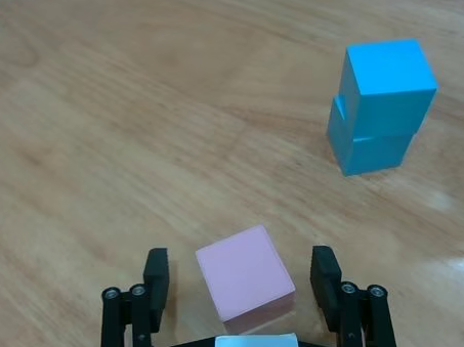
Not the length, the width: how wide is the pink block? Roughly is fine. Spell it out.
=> Three centimetres
